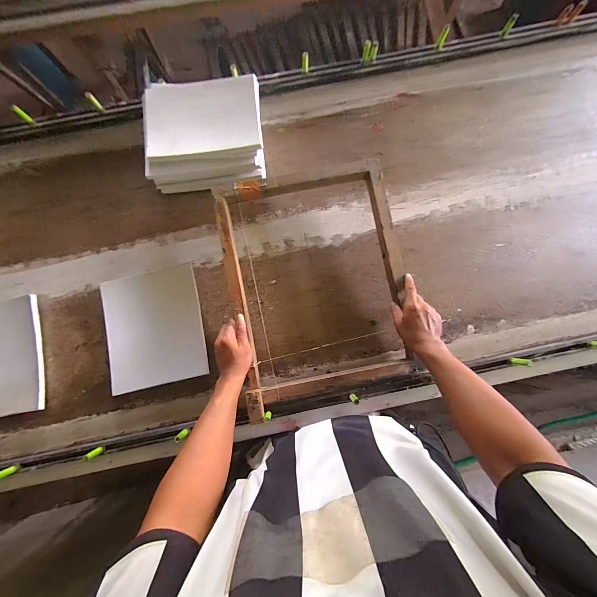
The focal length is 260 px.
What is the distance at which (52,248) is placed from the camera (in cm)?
65.8

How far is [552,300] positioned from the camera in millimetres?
620

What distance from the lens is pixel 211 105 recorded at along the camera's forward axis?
631 millimetres

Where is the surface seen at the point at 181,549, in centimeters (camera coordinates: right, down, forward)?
(-13.6, 29.2, 30.8)

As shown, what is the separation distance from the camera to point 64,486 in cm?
124.0

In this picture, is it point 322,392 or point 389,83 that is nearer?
point 322,392

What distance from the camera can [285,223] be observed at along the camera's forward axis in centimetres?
68.3

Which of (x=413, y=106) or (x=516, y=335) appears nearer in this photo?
(x=516, y=335)

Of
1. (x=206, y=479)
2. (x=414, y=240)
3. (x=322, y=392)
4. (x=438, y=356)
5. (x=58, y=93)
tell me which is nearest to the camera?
(x=206, y=479)

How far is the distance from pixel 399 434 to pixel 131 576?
0.376 meters

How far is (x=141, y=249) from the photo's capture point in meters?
0.657

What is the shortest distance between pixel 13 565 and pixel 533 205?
7.134 feet

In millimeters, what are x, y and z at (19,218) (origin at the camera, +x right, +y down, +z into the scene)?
(-699, -200, 660)

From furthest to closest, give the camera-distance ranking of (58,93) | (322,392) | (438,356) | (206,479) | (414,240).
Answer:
(58,93) > (414,240) > (322,392) > (438,356) > (206,479)

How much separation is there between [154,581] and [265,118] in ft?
2.913

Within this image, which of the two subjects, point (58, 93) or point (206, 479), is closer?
point (206, 479)

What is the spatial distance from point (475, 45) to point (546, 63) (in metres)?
0.211

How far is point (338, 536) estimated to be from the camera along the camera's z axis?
0.876 feet

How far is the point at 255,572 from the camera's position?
9.41 inches

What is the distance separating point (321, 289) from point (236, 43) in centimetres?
123.8

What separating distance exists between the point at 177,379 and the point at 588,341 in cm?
93.2

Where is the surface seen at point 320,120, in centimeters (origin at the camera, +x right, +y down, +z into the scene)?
(5.9, -48.5, 71.8)

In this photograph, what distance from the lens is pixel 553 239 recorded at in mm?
674
